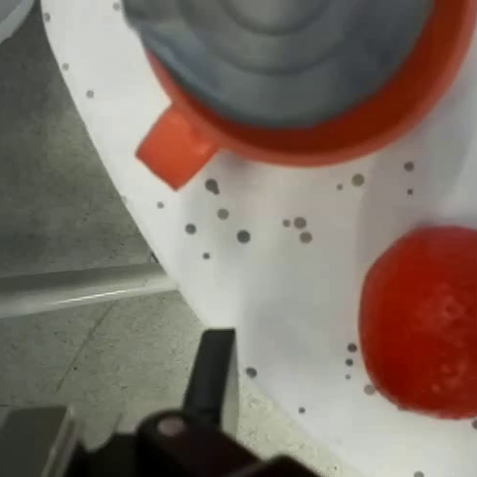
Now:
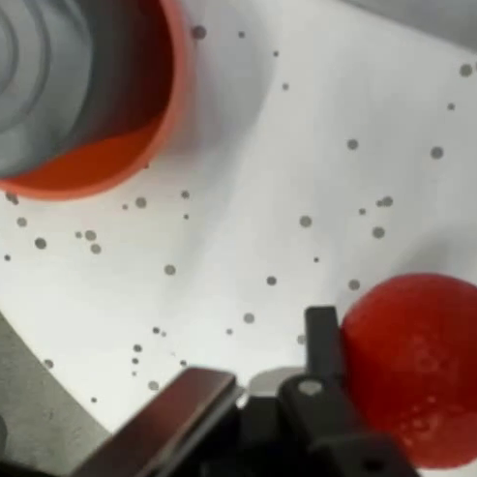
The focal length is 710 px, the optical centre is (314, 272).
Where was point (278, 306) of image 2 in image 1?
out of view
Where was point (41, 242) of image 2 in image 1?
[244, 235]
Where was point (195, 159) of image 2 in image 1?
[420, 125]
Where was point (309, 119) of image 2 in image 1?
out of view
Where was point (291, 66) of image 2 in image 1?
out of view
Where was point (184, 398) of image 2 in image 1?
on the gripper
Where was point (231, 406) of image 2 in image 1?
on the gripper
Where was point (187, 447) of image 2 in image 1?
on the gripper
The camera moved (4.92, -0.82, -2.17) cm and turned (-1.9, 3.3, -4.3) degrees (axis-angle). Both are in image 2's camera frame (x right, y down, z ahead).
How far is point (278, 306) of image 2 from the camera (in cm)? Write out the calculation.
Same point in image 1: out of view, so can't triangulate
Depth ≈ 20.0 cm
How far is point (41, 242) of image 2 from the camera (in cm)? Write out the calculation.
Same point in image 1: (244, 235)
Lens distortion: small
Without the rotation = (244, 235) rotated by (1.9, -3.3, 4.3) degrees = (206, 204)
Disparity in x = 206 - 41 = 165 px
Pixels from centre = 206 - 314 = -108 px
Depth = (focal length * move right - pixels from centre * move ahead) / disparity = (710 * 4.92 - (-108) * (-2.17)) / 165 = (3493.2 - 234.36) / 165 = 3258.84 / 165 = 19.8 cm
